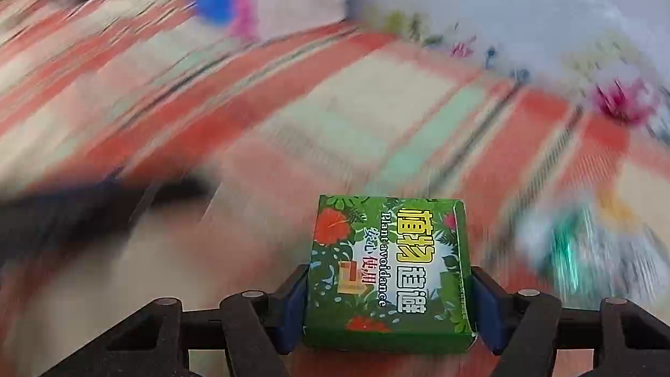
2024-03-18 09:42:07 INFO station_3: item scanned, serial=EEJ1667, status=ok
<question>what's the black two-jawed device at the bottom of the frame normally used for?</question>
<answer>gripping and picking up objects</answer>
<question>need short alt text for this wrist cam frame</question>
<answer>Gripper holding a green box above striped fabric</answer>
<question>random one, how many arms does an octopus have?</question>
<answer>eight</answer>
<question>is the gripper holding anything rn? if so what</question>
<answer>a small green printed box</answer>
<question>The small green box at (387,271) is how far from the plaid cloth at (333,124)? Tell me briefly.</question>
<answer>Just about 5.1 inches.</answer>
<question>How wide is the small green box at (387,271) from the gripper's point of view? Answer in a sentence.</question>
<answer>It measures about 2.1 inches.</answer>
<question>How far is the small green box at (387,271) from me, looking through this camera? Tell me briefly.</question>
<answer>5.1 inches from the camera.</answer>
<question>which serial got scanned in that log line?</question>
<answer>EEJ1667</answer>
